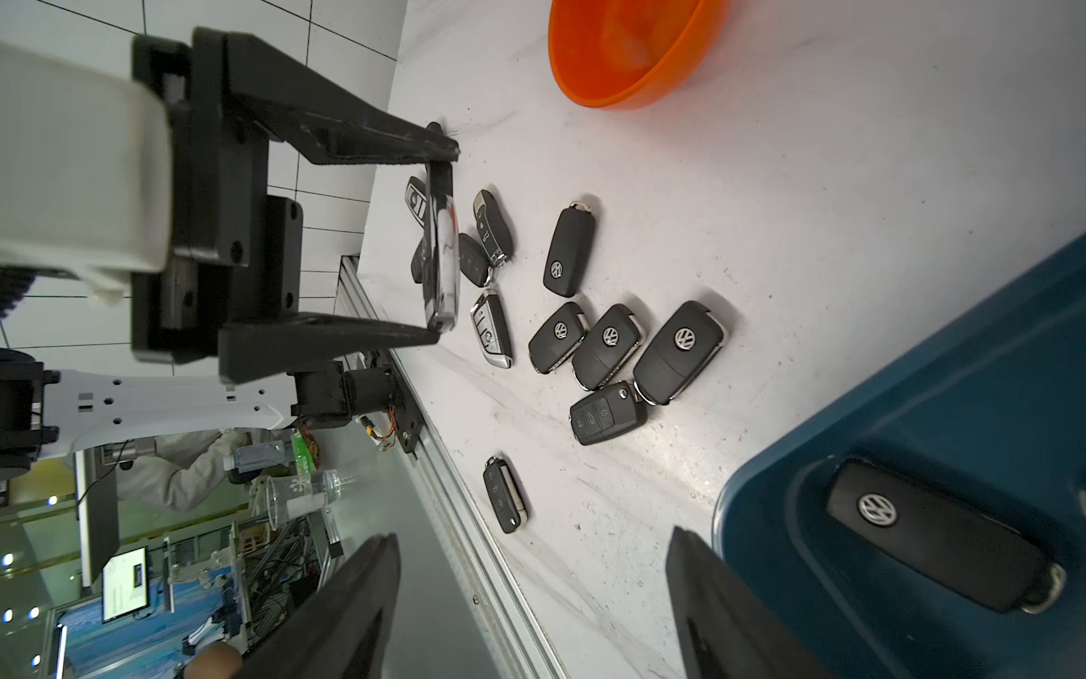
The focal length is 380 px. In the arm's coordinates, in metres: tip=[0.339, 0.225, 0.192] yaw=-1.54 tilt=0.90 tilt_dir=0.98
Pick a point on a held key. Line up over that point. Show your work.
Held key: at (442, 252)
Where the gripper would land: (754, 436)
Offset right in the picture ≈ -0.074 m
Offset up in the picture ≈ 0.086 m
Picture right, in the arm's axes = (cos(yaw), sin(yaw)) = (cos(-1.54), sin(-1.54)) = (0.031, -1.000)
Picture up, in the arm's axes = (-sin(yaw), cos(yaw)) = (1.000, 0.031)
Move = offset right · picture right + offset up · picture up = -0.074 · (0.031, -1.000) + 0.086 · (1.000, 0.031) = (0.084, 0.077) m
Goal = tip + move = (0.339, 0.225) + (0.084, 0.077) = (0.423, 0.302) m
Length of the move = √(0.084² + 0.077²) = 0.114 m
Lined up before moving (within 0.02 m)? 0.114 ≥ 0.02, so no
